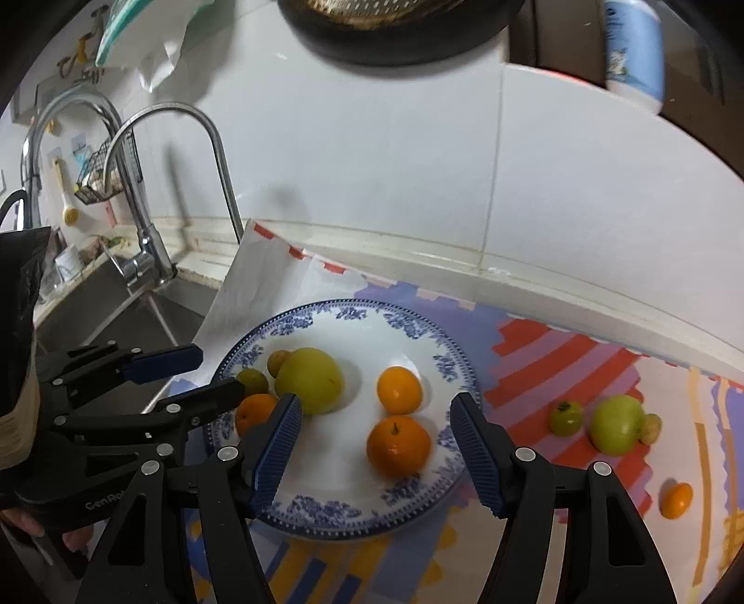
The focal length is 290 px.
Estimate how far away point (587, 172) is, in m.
0.167
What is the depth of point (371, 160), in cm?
24.8
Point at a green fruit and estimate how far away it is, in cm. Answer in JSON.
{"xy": [567, 418], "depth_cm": 16.9}
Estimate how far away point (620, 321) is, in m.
0.215
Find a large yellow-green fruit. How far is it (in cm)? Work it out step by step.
Location: (308, 374)
Endpoints: (284, 362), (338, 398)
Apparent size = √((338 - 284)² + (398 - 362)²) = 65 px
Actual size ≈ 4.6 cm
Depth = focal length · actual size / apparent size = 290 · 4.6 / 65 = 20.5 cm
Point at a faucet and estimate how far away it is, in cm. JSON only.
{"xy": [153, 259], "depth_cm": 36.8}
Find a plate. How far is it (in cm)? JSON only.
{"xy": [331, 495], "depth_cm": 15.6}
